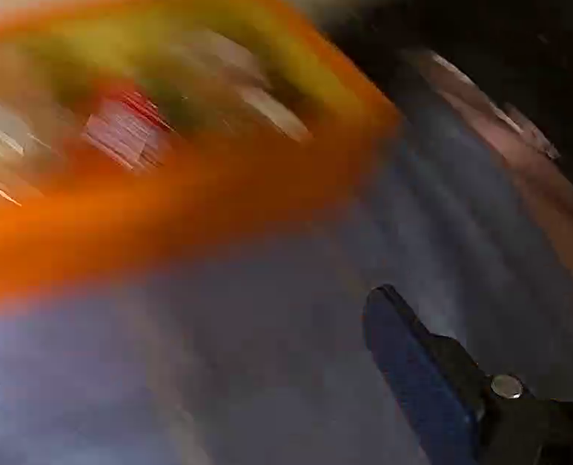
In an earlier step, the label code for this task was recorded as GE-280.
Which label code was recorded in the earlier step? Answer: GE-280
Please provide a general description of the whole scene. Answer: An orange container with a yellowish interior holds several blurred items, including a red and white one, at the upper left. Beneath it is a bluish-grey cloth, and a dark blue gripper finger extends from the lower right. Much of the view is blurred, and the upper right corner is dark.
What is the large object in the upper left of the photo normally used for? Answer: Holding or storing items
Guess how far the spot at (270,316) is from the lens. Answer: 312 millimetres
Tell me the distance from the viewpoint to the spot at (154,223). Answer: 285 millimetres
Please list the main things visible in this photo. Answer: Orange container with items, bluish-grey cloth, gripper finger
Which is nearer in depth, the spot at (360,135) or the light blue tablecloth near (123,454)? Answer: the light blue tablecloth near (123,454)
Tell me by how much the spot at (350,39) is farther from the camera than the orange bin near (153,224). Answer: 141 millimetres
